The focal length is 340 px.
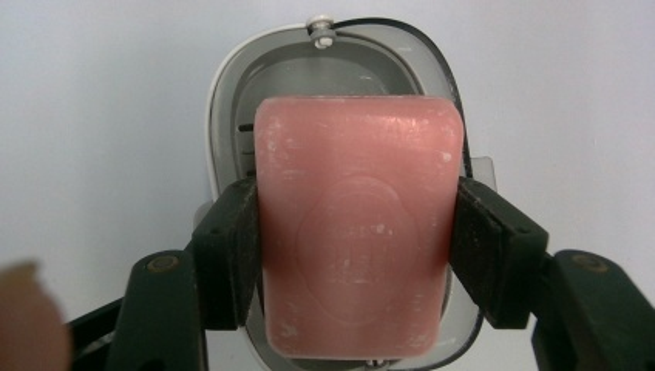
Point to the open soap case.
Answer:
(223,99)

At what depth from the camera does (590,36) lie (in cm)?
17.5

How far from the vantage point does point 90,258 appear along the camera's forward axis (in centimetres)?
15.4

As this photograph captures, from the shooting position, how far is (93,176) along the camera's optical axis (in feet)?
0.50

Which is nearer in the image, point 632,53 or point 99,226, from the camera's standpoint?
point 99,226

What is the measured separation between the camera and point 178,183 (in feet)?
0.51

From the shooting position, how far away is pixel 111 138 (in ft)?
0.51

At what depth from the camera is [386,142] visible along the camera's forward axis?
7.3cm

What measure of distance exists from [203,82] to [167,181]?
4.9 cm

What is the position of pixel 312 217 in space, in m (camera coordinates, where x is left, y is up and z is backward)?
(0.003, -0.007, -0.075)

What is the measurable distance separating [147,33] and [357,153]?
13.8cm

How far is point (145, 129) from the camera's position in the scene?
0.15 metres

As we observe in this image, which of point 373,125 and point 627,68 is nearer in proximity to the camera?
point 373,125

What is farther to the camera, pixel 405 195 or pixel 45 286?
pixel 45 286

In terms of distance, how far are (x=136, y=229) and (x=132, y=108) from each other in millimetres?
56

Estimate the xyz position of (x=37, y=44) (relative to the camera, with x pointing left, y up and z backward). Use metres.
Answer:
(0.131, 0.064, -0.151)

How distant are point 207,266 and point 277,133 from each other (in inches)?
1.21

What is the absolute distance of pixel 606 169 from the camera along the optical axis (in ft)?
0.58
